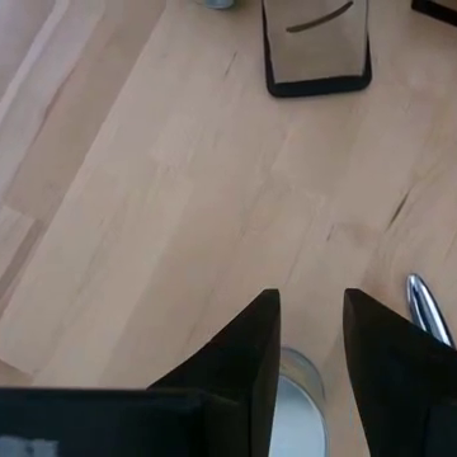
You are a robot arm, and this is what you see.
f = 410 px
Is the round silver-rimmed can located at <293, 400> at a distance of less than 11 inches from the tips of the gripper fingers? (Y/N)
Answer: Y
